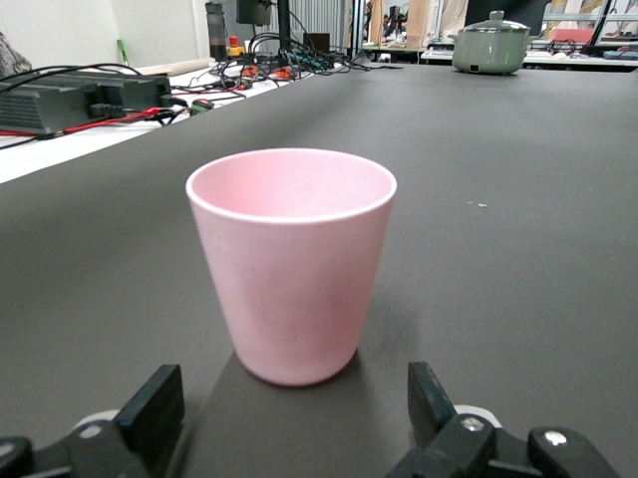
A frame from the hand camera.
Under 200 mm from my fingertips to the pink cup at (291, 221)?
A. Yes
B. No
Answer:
A
